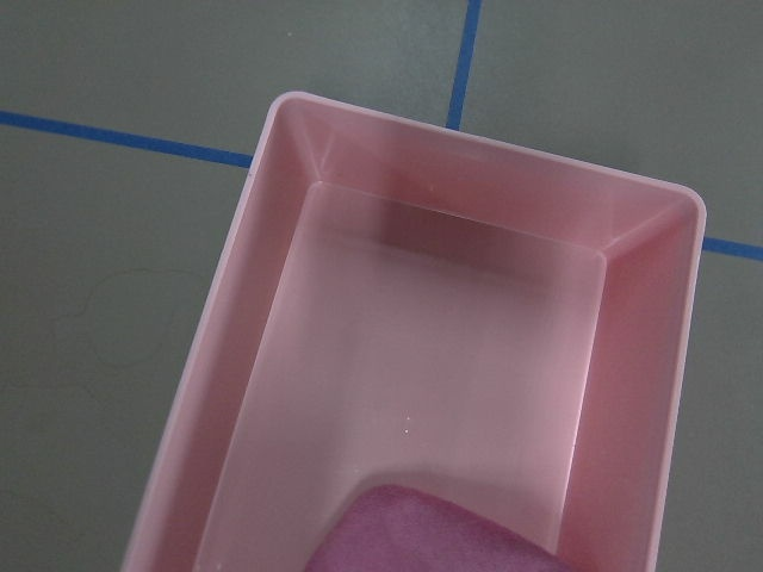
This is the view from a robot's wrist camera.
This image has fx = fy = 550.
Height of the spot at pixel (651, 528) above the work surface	10.1 centimetres
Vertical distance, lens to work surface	38.6 centimetres
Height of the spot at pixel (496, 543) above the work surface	4.5 centimetres
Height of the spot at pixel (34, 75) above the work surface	0.0 centimetres
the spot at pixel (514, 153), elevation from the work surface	9.9 centimetres
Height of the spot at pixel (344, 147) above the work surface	5.7 centimetres
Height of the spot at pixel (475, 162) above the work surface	8.0 centimetres
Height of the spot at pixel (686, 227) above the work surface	9.1 centimetres
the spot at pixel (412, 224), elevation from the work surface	0.0 centimetres
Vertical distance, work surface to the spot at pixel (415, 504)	2.6 centimetres
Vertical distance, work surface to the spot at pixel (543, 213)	3.8 centimetres
